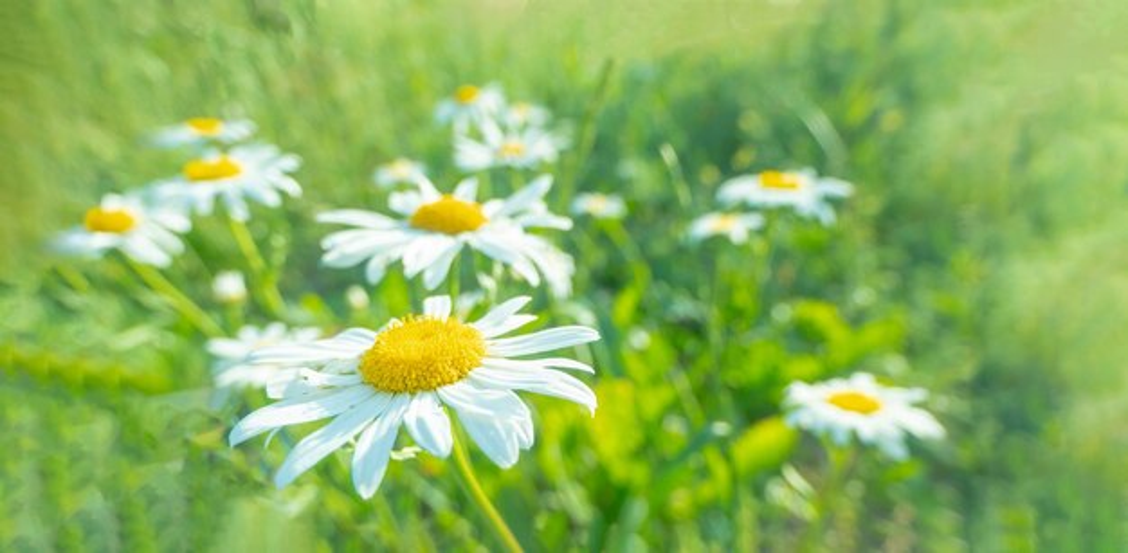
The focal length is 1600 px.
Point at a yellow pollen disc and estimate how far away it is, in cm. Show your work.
Pixel: (422, 355)
Opposite edges: (359, 368), (485, 341)
Size in the image = √((485 - 359)² + (368 - 341)²) = 129 px
Actual size ≈ 1.8 cm
Depth = focal length · actual size / size in the image = 1600 · 1.8 / 129 = 22.3 cm
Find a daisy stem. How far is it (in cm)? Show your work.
Pixel: (175, 298)
Opposite edges: (123, 256), (220, 335)
Size in the image = √((220 - 123)² + (335 - 256)²) = 125 px
Actual size ≈ 2.8 cm
Depth = focal length · actual size / size in the image = 1600 · 2.8 / 125 = 35.8 cm
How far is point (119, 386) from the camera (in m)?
0.341
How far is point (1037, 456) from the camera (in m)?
0.410
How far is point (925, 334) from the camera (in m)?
0.464
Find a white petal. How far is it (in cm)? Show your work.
Pixel: (300, 411)
Opposite edges: (227, 438), (375, 391)
Size in the image = √((375 - 227)² + (438 - 391)²) = 155 px
Actual size ≈ 2.1 cm
Depth = focal length · actual size / size in the image = 1600 · 2.1 / 155 = 21.7 cm
